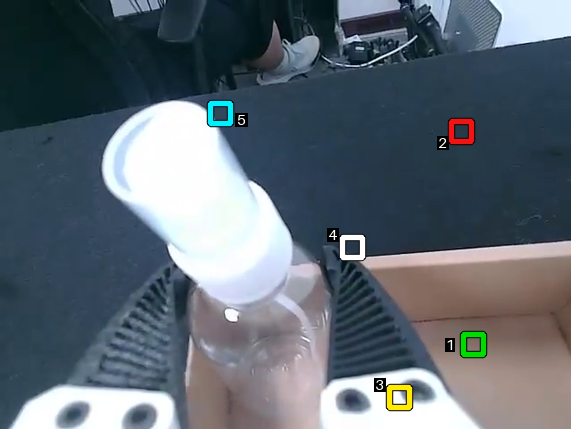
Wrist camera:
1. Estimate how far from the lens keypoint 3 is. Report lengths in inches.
About 3.0 inches
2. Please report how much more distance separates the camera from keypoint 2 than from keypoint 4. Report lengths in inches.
About 1.6 inches
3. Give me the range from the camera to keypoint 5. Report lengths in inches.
About 12.3 inches
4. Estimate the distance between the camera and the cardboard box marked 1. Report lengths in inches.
About 7.1 inches
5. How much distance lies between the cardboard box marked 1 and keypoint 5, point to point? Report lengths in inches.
About 9.1 inches
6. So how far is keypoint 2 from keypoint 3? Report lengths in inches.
About 8.8 inches
